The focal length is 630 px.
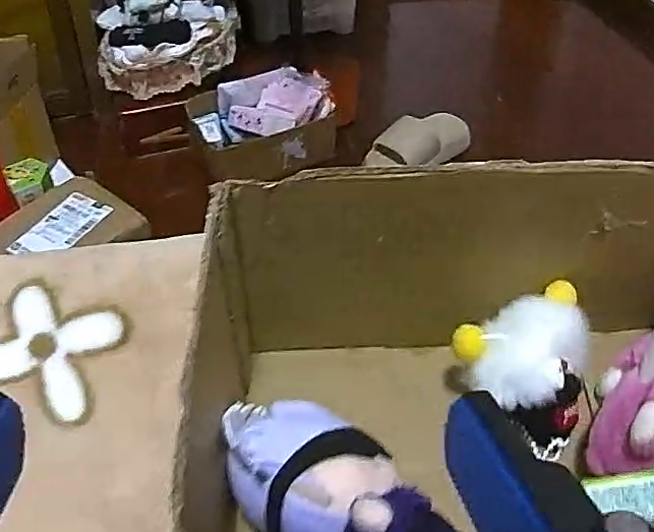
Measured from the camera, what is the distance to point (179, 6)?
3.602ft

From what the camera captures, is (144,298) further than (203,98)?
No

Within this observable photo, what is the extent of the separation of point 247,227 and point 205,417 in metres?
0.088

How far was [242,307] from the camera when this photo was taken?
27.7 centimetres

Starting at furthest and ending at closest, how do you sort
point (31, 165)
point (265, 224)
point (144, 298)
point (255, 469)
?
1. point (31, 165)
2. point (144, 298)
3. point (265, 224)
4. point (255, 469)

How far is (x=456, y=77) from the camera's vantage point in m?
1.427

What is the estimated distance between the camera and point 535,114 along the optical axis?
1339 millimetres

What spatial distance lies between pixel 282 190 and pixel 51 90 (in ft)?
3.868

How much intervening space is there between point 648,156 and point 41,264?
1294 mm

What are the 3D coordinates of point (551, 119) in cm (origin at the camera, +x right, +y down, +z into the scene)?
(51.4, -31.9, 132.7)

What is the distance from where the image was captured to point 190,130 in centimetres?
107.5

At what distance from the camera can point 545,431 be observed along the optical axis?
26.1cm

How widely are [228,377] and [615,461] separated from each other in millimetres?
164

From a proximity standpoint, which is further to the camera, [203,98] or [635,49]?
[635,49]

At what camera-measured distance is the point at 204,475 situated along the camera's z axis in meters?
0.177

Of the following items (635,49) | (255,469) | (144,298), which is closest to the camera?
(255,469)

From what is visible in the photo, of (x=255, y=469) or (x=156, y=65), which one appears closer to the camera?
(x=255, y=469)

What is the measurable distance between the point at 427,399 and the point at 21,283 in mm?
238

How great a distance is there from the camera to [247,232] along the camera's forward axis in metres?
0.253

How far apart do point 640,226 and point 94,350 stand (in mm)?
275

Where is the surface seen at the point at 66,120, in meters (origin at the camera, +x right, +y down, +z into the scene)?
(-0.554, -0.312, 1.241)

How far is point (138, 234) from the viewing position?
29.36 inches

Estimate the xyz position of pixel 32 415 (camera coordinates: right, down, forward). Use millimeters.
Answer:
(-144, 77, 282)
